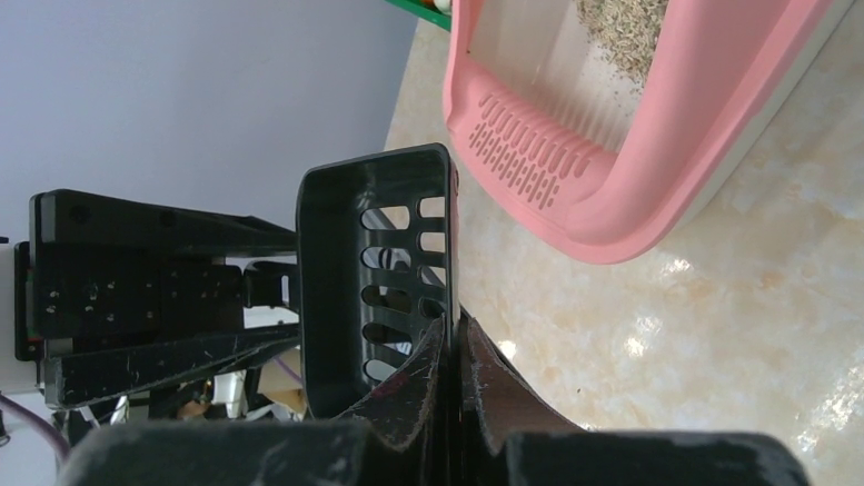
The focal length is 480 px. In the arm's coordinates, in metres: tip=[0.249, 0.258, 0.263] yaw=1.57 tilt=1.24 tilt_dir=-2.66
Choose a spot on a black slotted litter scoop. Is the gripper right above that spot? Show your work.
Black slotted litter scoop: pixel (374, 299)
Spot straight below the gripper: (786, 325)
Offset right in the image ≈ -0.063 m
Offset up in the image ≈ 0.011 m
Image right, in the arm's axes = (cos(yaw), sin(yaw)) = (cos(1.57), sin(1.57)) = (0.001, 1.000)
Image up, in the arm's axes = (-sin(yaw), cos(yaw)) = (-1.000, 0.001)
Move = offset right × image right + offset up × image up = -0.063 × (0.001, 1.000) + 0.011 × (-1.000, 0.001) = (-0.011, -0.063) m
New position = tip + move = (0.249, 0.258) + (-0.011, -0.063) = (0.238, 0.195) m
Distance to move = √((-0.011)² + (-0.063)²) = 0.064 m
Lined up (within 0.02 m)? 0.064 ≥ 0.02, so no
